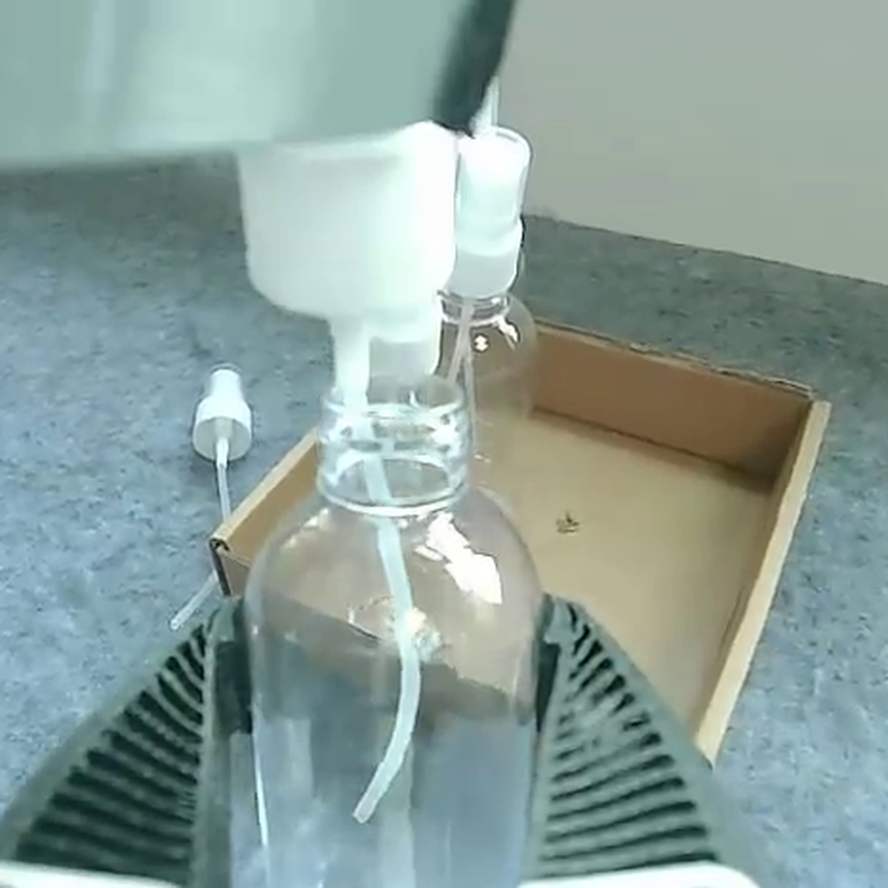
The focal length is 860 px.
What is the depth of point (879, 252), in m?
0.423
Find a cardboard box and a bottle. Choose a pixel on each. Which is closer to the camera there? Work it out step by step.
Cardboard box: at (667, 465), depth ≈ 33.3 cm
Bottle: at (391, 608), depth ≈ 10.5 cm
Depths: 10.5 < 33.3
Closer to the camera: bottle
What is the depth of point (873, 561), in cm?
29.8
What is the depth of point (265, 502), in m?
0.269
